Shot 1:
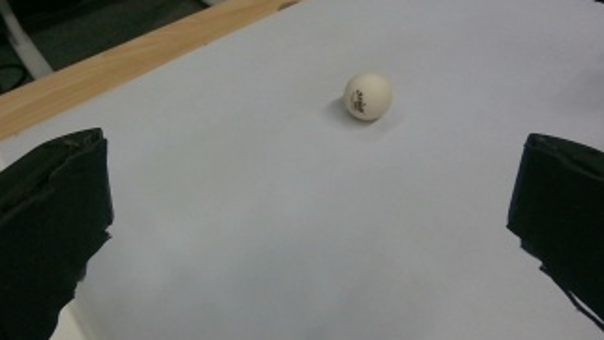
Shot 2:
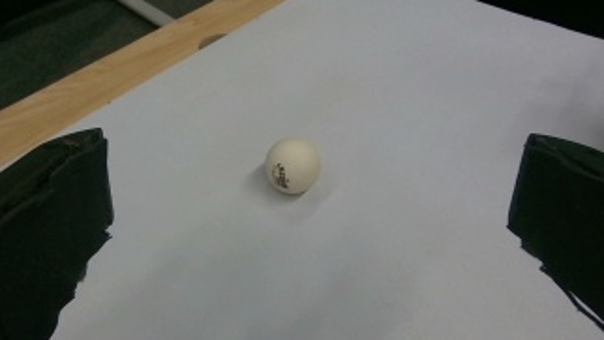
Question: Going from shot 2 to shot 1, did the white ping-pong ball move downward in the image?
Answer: no

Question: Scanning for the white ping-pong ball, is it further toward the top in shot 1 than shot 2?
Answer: yes

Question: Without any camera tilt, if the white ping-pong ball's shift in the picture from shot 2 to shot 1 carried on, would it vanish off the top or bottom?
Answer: top

